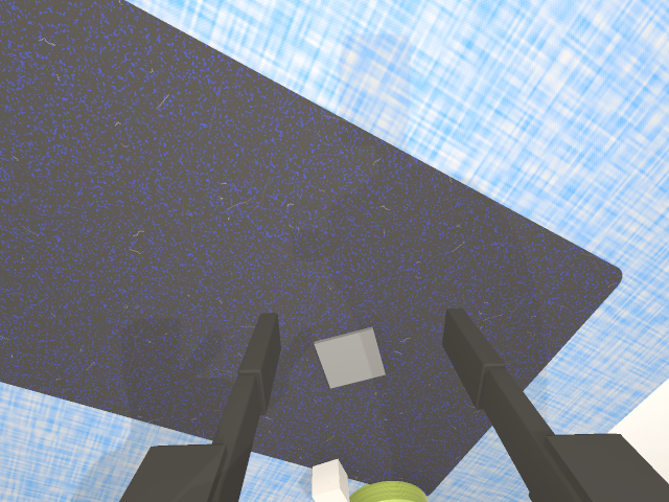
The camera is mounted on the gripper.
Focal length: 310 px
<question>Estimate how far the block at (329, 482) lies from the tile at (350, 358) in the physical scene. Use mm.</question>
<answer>130</answer>
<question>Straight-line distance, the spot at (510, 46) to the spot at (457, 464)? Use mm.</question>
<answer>364</answer>
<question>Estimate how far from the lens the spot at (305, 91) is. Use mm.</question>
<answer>186</answer>
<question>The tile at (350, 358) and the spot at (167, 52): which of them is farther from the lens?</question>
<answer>tile at (350, 358)</answer>
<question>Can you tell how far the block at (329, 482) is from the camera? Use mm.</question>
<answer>286</answer>
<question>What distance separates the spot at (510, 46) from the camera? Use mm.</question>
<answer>183</answer>
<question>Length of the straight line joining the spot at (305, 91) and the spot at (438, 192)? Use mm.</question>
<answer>107</answer>
